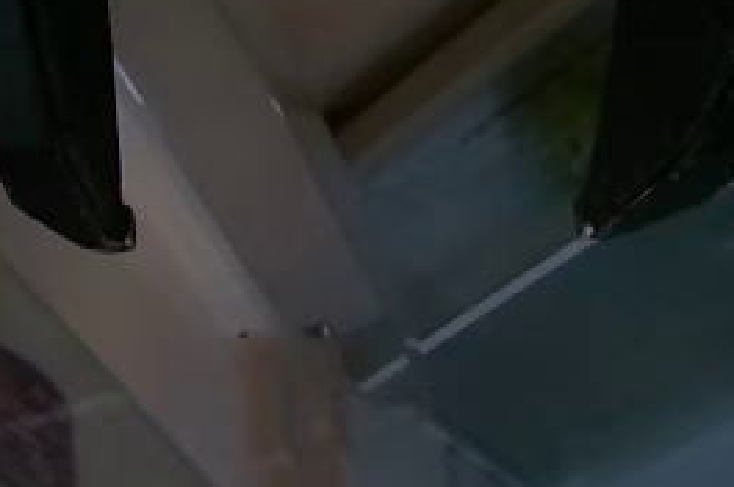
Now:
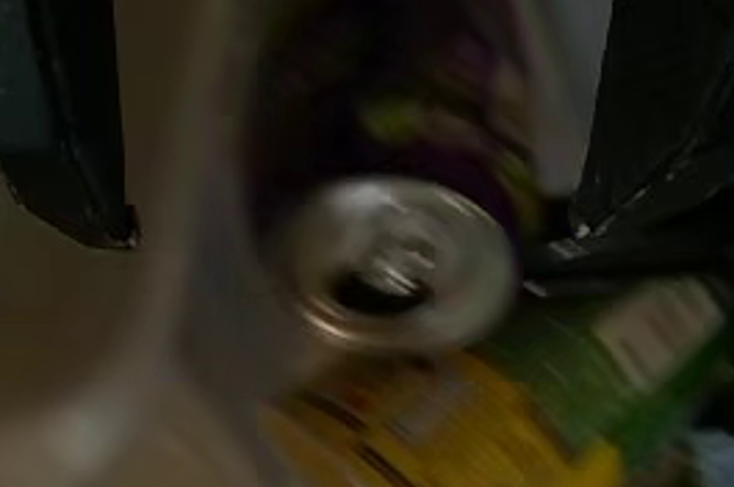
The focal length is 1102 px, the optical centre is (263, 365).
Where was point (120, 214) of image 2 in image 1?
on the gripper
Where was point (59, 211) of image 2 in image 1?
on the gripper
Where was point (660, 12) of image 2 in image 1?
on the gripper
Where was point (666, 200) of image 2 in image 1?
on the gripper
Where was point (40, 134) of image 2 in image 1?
on the gripper
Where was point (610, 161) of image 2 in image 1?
on the gripper
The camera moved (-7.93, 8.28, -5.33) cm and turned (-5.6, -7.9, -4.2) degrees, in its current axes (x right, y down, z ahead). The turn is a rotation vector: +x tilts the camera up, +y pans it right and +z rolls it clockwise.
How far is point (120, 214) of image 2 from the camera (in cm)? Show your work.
In image 1: it moves with the camera, so can't triangulate
Estimated depth: about 10.0 cm
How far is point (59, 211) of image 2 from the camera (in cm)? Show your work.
In image 1: it moves with the camera, so can't triangulate
Estimated depth: about 9.6 cm
